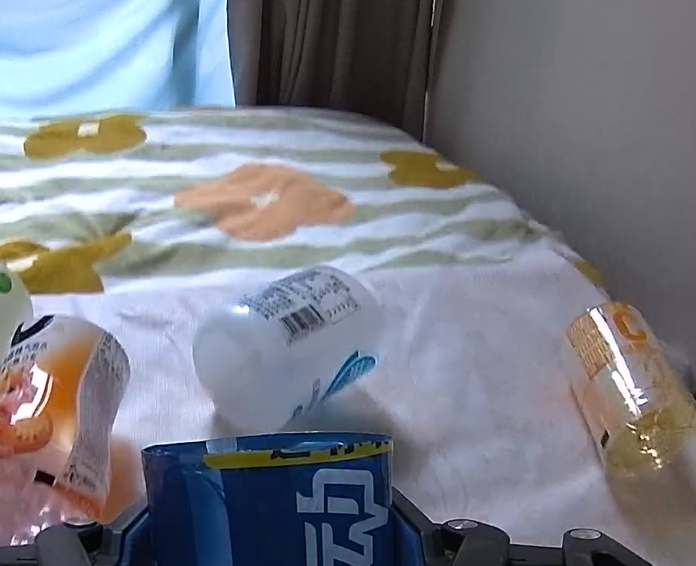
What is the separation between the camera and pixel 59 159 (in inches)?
37.64

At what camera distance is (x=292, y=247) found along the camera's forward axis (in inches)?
30.43

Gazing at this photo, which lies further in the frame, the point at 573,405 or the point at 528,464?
the point at 573,405

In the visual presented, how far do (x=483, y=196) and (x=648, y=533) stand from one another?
0.783 meters

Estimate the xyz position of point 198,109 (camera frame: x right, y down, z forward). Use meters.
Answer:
(-0.339, -0.419, 1.249)

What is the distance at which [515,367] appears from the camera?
12.79 inches

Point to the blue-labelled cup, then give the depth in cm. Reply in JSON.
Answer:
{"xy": [273, 543], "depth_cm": 10.0}

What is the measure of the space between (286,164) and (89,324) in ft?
2.845

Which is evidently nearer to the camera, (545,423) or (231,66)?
(545,423)

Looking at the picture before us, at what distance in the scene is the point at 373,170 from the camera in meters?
1.082

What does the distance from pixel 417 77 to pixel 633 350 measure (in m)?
1.384

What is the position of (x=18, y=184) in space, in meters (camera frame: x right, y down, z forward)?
(-0.569, -0.195, 0.858)

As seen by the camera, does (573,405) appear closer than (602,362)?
No

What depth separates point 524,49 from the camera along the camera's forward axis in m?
1.138

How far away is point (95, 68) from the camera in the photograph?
1.405 meters

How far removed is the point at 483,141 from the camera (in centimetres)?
132.3

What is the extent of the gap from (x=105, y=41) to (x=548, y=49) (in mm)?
1147

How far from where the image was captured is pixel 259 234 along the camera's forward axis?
0.798m
